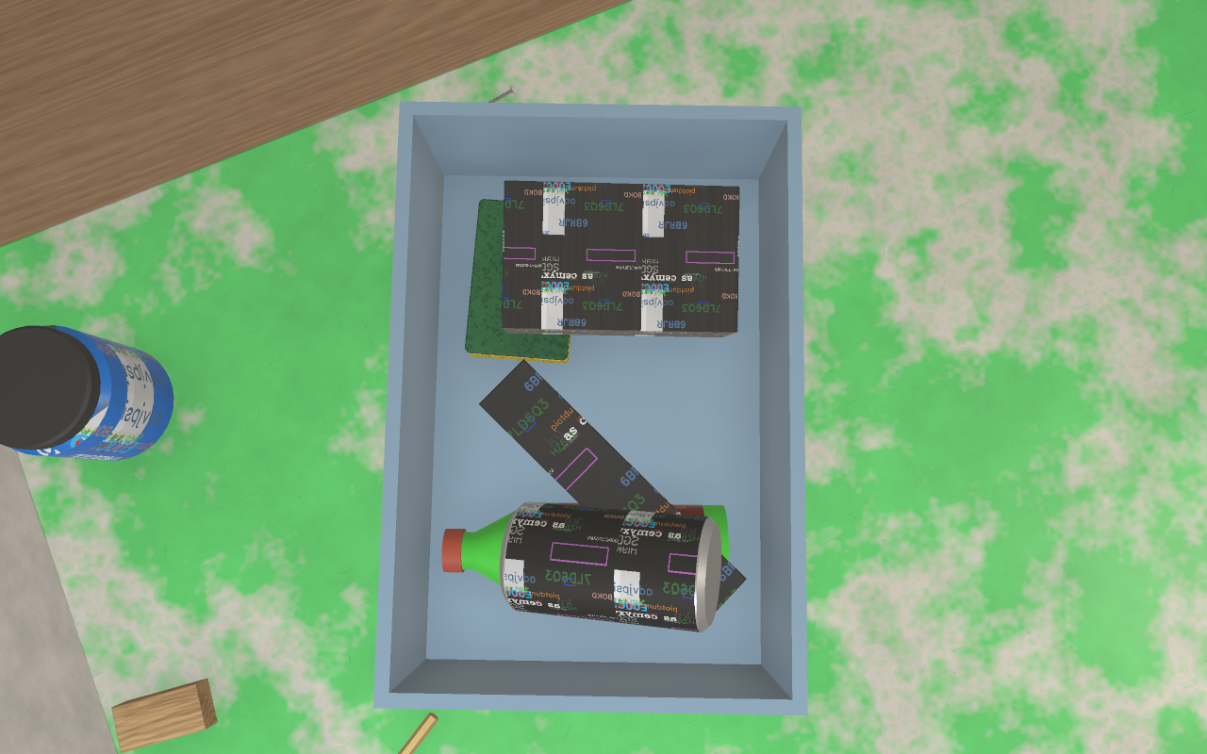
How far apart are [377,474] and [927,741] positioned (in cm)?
44.3

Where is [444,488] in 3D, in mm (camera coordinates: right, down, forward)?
(-117, 82, 699)

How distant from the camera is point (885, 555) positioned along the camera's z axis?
0.69 metres

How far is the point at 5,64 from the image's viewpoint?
1.56 metres

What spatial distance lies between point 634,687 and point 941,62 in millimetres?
526

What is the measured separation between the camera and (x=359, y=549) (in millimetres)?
697

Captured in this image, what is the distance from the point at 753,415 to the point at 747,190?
17.2 cm

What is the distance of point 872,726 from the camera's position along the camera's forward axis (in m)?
0.68

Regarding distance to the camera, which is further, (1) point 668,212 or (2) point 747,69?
(2) point 747,69

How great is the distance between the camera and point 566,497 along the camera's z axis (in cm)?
69.8

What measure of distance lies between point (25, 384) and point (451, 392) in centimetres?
27.4

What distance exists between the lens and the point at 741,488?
2.292 feet

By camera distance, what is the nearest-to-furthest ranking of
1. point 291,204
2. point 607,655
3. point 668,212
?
point 668,212, point 607,655, point 291,204

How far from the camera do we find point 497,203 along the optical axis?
0.70 m

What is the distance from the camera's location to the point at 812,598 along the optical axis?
27.23 inches

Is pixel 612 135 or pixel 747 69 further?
pixel 747 69

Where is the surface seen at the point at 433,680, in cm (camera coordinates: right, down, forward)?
(-10.9, 19.5, 60.6)
